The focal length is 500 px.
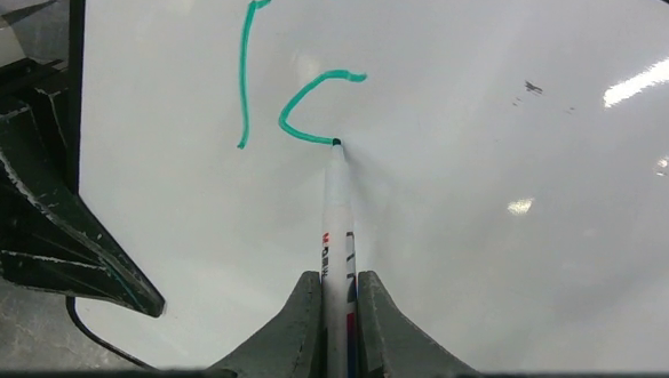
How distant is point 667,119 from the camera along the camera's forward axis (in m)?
0.141

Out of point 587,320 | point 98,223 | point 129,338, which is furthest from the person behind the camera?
point 129,338

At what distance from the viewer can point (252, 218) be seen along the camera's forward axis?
0.210 meters

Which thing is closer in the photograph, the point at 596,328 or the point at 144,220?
the point at 596,328

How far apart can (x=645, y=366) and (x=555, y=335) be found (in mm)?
36

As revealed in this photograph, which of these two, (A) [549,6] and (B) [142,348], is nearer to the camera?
(A) [549,6]

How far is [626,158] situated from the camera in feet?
0.490

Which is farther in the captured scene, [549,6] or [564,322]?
[564,322]

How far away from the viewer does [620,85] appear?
0.461ft

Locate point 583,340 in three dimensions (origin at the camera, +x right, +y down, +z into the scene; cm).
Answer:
(9.9, 6.0, 18.8)

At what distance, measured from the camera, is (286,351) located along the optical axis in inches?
3.33

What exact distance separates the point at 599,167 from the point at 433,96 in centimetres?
5.7

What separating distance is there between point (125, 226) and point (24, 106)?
0.217 feet

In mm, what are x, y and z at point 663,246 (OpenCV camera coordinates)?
(110, 19, 159)

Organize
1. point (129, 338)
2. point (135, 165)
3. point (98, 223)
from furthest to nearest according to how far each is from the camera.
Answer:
point (129, 338)
point (98, 223)
point (135, 165)

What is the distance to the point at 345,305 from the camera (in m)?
0.122

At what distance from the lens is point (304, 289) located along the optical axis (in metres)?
0.123

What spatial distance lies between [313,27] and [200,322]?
16.9 cm

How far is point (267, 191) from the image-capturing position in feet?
0.656

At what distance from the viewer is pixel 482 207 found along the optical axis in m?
0.173

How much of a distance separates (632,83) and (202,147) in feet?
0.491

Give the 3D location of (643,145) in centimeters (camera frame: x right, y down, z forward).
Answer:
(9.3, -1.3, 14.6)
